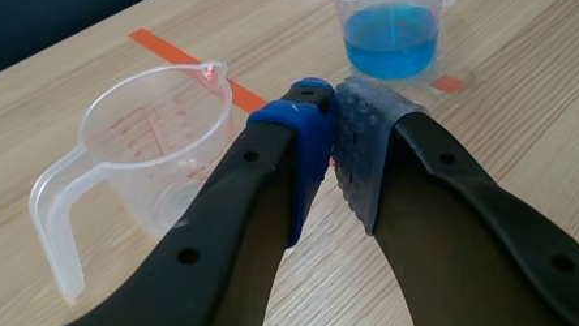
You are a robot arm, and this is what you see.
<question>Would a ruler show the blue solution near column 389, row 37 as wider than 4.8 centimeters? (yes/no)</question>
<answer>yes</answer>
